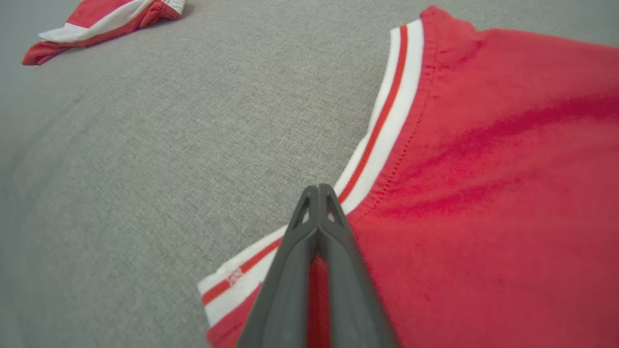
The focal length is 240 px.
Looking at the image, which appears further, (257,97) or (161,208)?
(257,97)

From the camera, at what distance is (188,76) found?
18.6 cm

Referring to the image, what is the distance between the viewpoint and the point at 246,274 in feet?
0.313

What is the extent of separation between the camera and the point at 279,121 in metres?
0.138

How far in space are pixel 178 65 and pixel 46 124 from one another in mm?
131

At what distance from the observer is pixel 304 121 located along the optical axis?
134 mm

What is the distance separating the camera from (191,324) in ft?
0.309

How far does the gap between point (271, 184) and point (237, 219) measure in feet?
0.074

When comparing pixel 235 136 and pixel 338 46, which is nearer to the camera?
pixel 235 136

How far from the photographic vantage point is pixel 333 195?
0.306 ft

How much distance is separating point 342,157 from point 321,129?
0.85 inches

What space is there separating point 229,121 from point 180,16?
0.208 m

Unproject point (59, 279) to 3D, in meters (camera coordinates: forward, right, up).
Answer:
(0.121, -0.134, -0.057)

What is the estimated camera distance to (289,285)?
6.2cm

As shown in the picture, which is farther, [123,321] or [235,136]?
[235,136]

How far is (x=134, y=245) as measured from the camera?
11.8 cm

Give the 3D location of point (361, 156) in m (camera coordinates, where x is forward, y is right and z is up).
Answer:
(0.109, 0.024, 0.008)

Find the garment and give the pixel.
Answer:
(483, 169)
